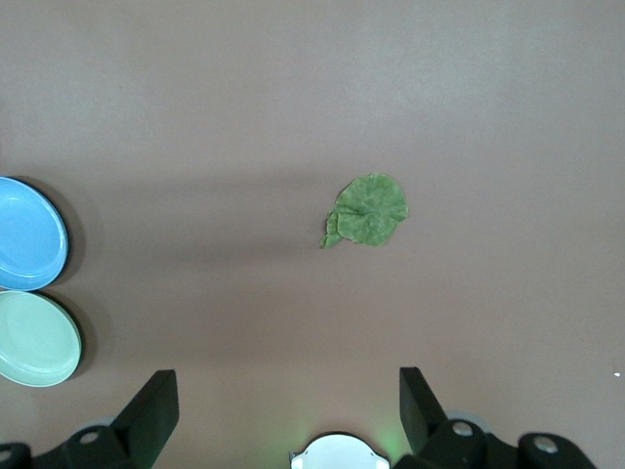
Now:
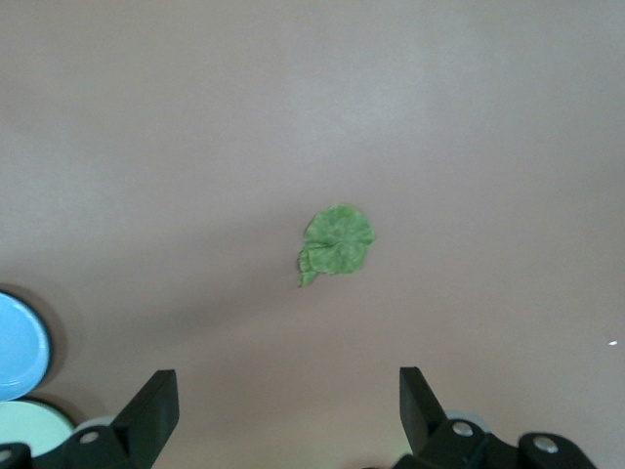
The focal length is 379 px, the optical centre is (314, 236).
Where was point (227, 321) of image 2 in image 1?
[241, 265]
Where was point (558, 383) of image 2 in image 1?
[549, 399]
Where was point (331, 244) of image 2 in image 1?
[362, 213]
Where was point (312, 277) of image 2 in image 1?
[336, 242]
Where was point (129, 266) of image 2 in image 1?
[157, 189]
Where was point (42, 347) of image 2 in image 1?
[61, 248]
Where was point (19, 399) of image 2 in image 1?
[32, 291]
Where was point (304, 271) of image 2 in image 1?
[329, 233]
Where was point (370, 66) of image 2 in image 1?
[449, 35]
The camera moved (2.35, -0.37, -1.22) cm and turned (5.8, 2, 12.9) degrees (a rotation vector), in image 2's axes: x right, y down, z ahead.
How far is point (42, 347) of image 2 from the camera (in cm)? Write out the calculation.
Match in image 1: (61, 248)
Lens distortion: small
Corrected for the turn = (61, 248) rotated by (-5.8, -2, -12.9) degrees = (51, 347)
Parallax in x = 51 - 42 = 9 px, too small to triangulate
Estimated depth: about 61.0 cm
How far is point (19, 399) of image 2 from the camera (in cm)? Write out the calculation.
Match in image 1: (32, 291)
Lens distortion: small
Corrected for the turn = (32, 291) rotated by (-5.8, -2, -12.9) degrees = (27, 400)
Parallax in x = 27 - 19 = 8 px, too small to triangulate
Estimated depth: about 64.1 cm
